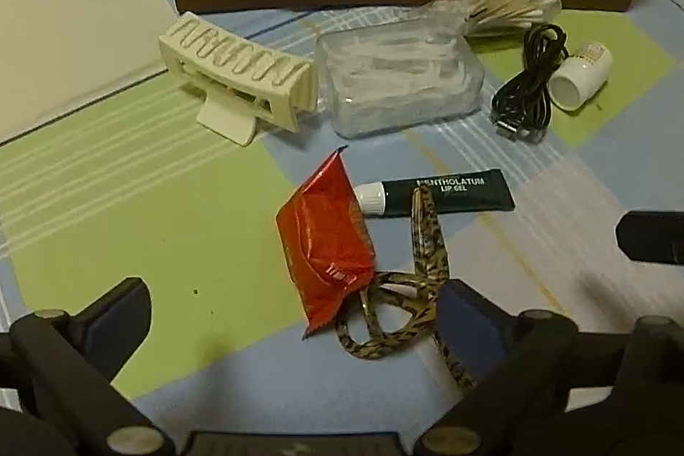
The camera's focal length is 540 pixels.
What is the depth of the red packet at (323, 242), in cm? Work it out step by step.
Real size ≈ 3.6 cm
Opposite edges: (284, 253), (367, 231)
Size in the image = √((367 - 284)² + (253 - 231)²) = 86 px
Depth = focal length · real size / size in the image = 540 · 3.6 / 86 = 22.6 cm
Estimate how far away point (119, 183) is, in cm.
27.2
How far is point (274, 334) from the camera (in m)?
0.226
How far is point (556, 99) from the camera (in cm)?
29.7
